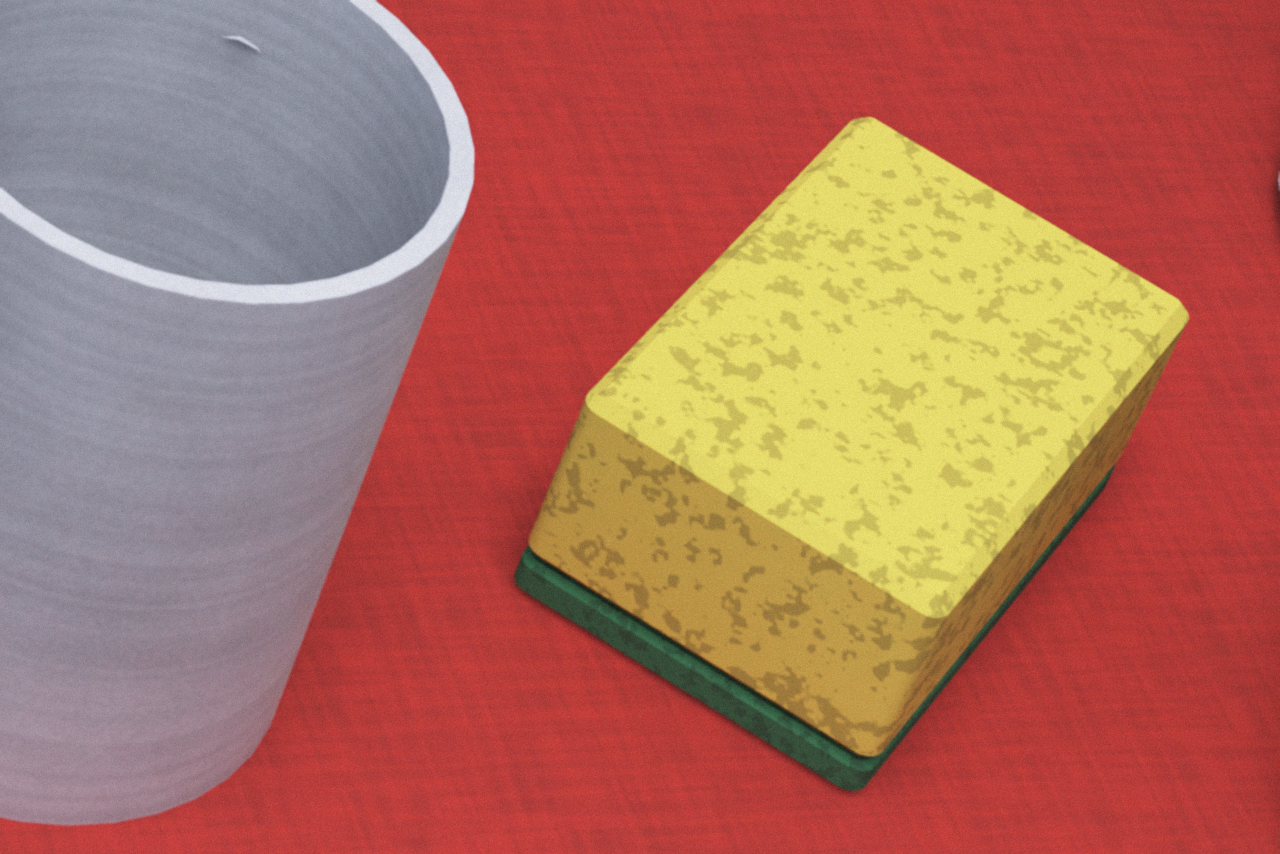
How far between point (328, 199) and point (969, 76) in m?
0.194

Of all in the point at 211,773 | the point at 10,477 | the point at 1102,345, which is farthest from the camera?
the point at 1102,345

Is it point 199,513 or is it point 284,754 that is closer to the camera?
point 199,513

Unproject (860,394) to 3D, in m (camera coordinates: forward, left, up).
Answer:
(0.768, -0.030, 0.004)

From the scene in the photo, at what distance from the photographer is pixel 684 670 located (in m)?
0.767

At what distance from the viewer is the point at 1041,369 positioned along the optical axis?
30.86 inches

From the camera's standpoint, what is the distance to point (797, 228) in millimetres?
790

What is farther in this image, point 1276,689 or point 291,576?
point 1276,689

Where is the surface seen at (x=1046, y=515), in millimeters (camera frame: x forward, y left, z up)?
(781, -56, -12)

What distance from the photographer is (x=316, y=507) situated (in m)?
0.698

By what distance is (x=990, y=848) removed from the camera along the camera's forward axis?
2.514ft

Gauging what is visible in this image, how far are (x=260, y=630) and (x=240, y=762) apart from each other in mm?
31

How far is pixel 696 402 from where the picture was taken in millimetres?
757

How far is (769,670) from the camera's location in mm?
760

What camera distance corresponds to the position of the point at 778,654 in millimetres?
758

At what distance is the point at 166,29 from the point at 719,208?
5.93 inches

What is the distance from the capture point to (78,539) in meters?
0.684

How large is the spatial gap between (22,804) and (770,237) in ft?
0.461

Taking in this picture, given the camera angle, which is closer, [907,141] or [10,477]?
[10,477]

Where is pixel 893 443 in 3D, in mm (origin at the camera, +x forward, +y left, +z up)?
(763, -34, -2)

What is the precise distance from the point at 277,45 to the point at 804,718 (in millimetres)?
119

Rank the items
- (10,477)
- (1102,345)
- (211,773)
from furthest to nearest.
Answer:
(1102,345) → (211,773) → (10,477)

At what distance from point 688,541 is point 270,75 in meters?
0.088
